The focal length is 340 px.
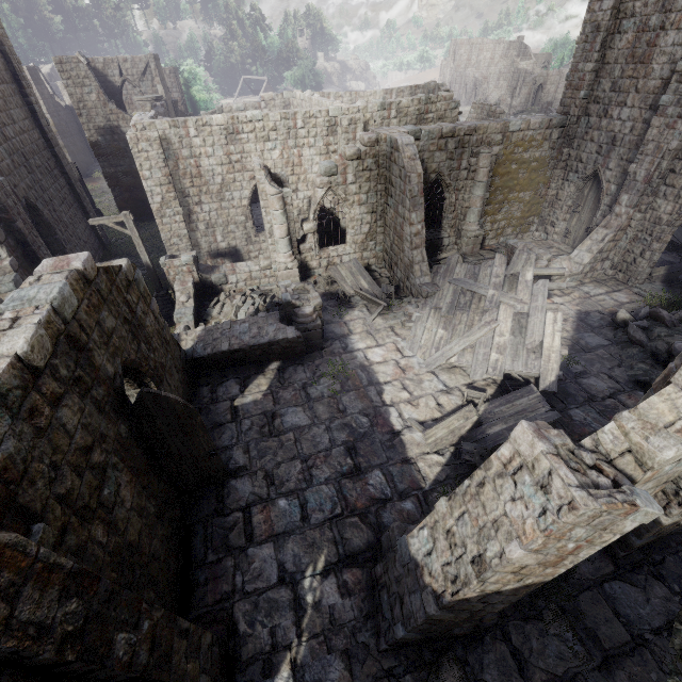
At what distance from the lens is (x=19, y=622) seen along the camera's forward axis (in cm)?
282

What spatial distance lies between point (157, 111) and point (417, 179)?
2176 centimetres

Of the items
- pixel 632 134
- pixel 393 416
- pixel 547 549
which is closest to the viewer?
pixel 547 549

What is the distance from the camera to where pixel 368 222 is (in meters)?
16.7

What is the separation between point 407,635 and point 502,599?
5.76 ft

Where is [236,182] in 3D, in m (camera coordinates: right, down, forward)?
(-5.31, -8.01, 17.27)

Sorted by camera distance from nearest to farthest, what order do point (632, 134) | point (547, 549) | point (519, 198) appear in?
point (547, 549)
point (632, 134)
point (519, 198)

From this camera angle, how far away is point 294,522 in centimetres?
813

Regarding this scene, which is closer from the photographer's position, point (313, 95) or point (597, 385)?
point (597, 385)

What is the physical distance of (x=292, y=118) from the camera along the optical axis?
54.0 ft

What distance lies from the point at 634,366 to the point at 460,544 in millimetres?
10350

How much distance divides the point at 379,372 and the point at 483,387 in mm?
3429

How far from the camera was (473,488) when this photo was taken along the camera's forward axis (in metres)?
5.54

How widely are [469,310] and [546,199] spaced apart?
35.7ft

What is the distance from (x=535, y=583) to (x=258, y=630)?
16.9ft

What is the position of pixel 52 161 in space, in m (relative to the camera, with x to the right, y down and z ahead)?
(-16.03, -9.99, 18.97)

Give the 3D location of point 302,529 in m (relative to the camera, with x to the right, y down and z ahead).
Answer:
(-0.91, 4.42, 8.02)

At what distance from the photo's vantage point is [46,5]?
205 ft

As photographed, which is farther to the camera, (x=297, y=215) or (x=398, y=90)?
(x=398, y=90)

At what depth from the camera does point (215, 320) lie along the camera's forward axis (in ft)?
48.0

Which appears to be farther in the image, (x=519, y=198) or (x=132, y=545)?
(x=519, y=198)

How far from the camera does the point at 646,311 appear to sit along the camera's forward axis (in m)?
13.1

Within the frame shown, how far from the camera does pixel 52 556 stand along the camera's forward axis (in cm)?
328
